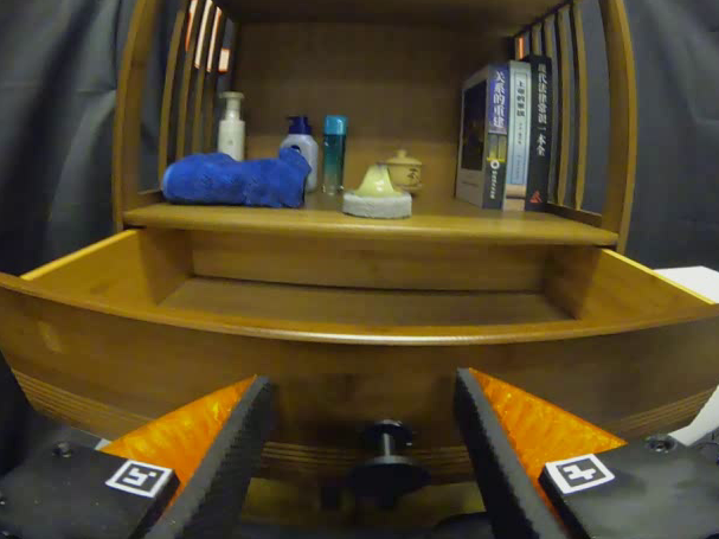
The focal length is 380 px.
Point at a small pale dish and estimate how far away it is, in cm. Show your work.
Location: (377, 197)
Edges: (346, 190), (404, 190)
Span in pixels = 404 - 346 = 58 px
Actual span ~ 6.4 cm
Depth = focal length * actual span / span in pixels = 380 * 6.4 / 58 = 41.9 cm
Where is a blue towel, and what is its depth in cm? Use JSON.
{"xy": [237, 180], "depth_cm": 41.4}
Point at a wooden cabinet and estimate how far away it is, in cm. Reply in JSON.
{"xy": [367, 141], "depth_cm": 69.3}
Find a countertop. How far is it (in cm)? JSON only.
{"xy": [509, 226], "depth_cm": 38.8}
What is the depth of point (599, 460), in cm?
6.3
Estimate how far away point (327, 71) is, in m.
0.670
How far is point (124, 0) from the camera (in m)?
0.844
